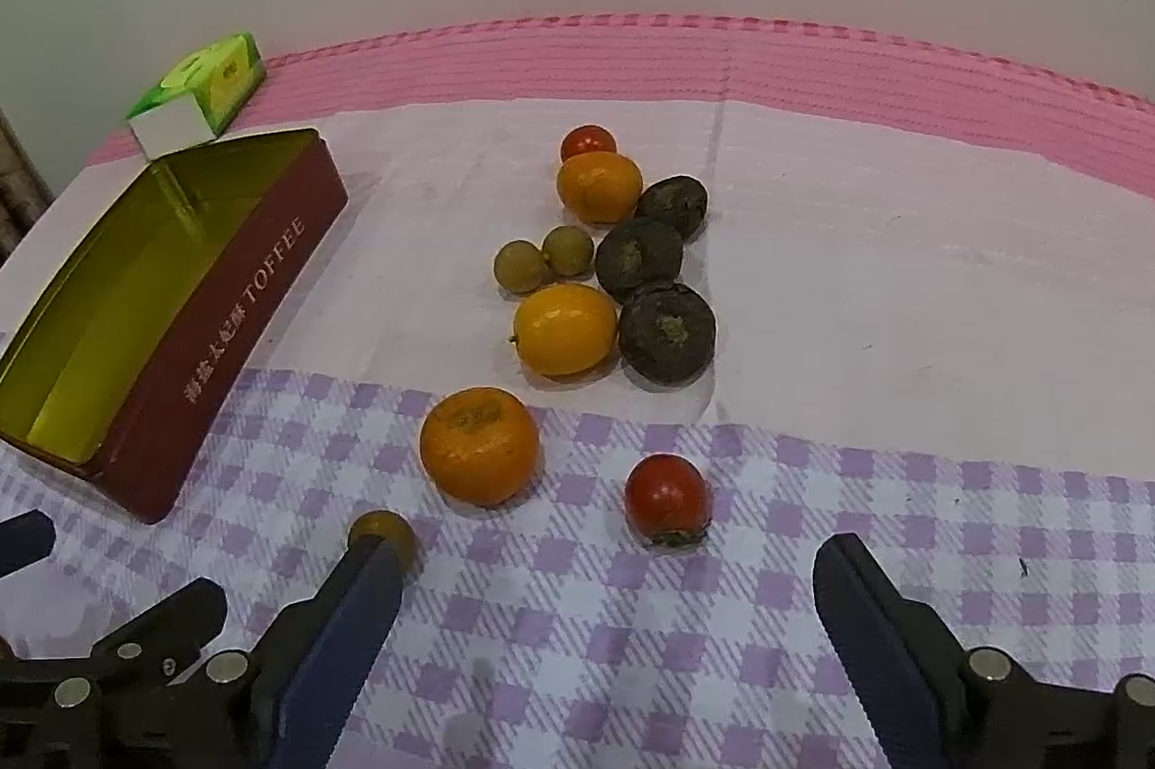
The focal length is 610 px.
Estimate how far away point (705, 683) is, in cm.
16.9
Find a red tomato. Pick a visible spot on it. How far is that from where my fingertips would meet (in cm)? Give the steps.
Where the fingertips would meet: pixel (613, 544), depth ≈ 12.9 cm
Red tomato: pixel (668, 497), depth ≈ 18.8 cm
Ahead = object depth − fingertip depth = 18.8 − 12.9 = 5.9 cm
Right of the fingertips ≈ 1.8 cm
Down from the fingertips ≈ 0.1 cm
Straight-line distance = √(ahead² + right² + down²) = √(5.9² + 1.8² + 0.1²) = 6.2 cm
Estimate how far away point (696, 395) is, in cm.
23.5
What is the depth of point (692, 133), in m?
0.347
